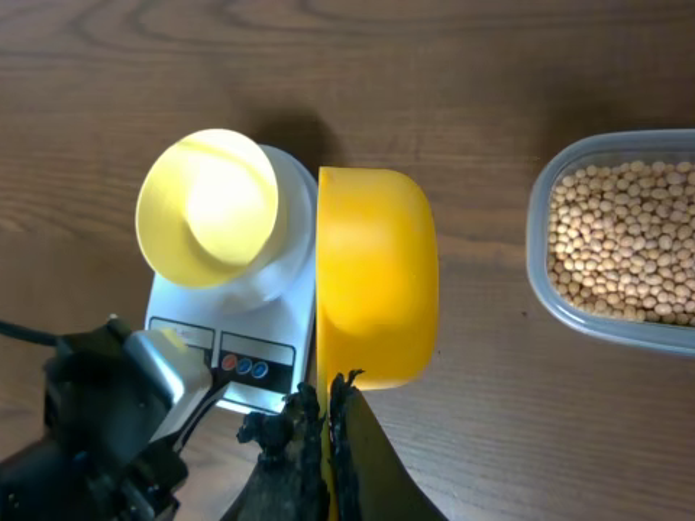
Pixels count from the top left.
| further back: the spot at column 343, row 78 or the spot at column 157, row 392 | The spot at column 343, row 78 |
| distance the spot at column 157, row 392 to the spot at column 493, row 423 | 23.5 cm |
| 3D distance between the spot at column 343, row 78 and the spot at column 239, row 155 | 13.2 cm |
